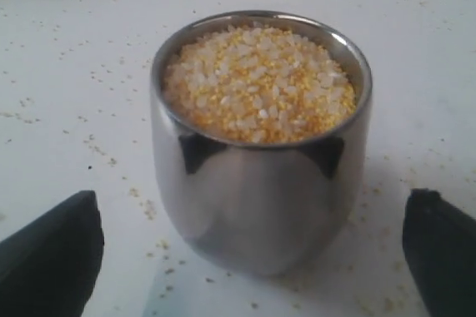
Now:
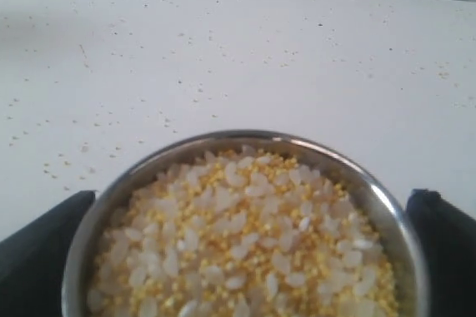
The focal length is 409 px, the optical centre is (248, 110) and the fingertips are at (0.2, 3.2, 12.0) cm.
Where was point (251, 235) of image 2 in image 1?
[262, 68]
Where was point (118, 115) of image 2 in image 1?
[145, 37]
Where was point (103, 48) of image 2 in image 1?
out of view
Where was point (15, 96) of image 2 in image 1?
[57, 23]
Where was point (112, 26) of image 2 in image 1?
out of view
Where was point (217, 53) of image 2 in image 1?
out of view
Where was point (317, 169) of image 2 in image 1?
[306, 36]
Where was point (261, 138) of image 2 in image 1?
[266, 17]
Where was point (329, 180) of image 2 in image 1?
[314, 43]
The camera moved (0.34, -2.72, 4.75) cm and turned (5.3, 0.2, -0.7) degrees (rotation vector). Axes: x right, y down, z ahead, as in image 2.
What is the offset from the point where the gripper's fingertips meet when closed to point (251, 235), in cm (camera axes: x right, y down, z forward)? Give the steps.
Match in image 1: (262, 68)
Lens distortion: small
With the camera's turn undone = (262, 68) rotated by (-5.3, -0.2, 0.7) degrees = (261, 106)
Shift in y = 106 - 235 = -129 px
Pixels from centre = 106 - 110 = -4 px
Depth = (focal length * move down - pixels from centre * move ahead) / shift = (409 * (-2.72) - (-4) * 4.75) / (-129) = (-1112.48 - (-19)) / (-129) = -1093.48 / (-129) = 8.5 cm
Right of the camera = (x - centre x) * depth / focal length = (251 - 248) * 8.5 / 409 = 0.1 cm
Down from the camera = (y - centre y) * depth / focal length = (235 - 110) * 8.5 / 409 = 2.6 cm
Offset = (right, down, depth) - fingertips = (0.1, 2.6, 8.5) - (0.2, 3.2, 12.0) = (-0.1, -0.6, -3.5) cm
If I closed now, would that point be between the fingertips? maybe
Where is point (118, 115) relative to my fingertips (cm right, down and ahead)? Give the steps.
Match in image 1: (145, 37)
Lens distortion: small
With the camera's turn undone = (145, 37) rotated by (-5.3, -0.2, 0.7) degrees = (145, 74)
Shift in y = 74 - 115 = -41 px
Pixels from centre = 74 - 110 = -36 px
Depth = (focal length * move down - pixels from centre * move ahead) / shift = (409 * (-2.72) - (-36) * 4.75) / (-41) = (-1112.48 - (-171)) / (-41) = -941.48 / (-41) = 23.0 cm
Right of the camera = (x - centre x) * depth / focal length = (118 - 248) * 23.0 / 409 = -7.3 cm
Down from the camera = (y - centre y) * depth / focal length = (115 - 110) * 23.0 / 409 = 0.3 cm
Offset = (right, down, depth) - fingertips = (-7.3, 0.3, 23.0) - (0.2, 3.2, 12.0) = (-7.5, -2.9, 11.0) cm
If I closed now, would that point be between the fingertips? no
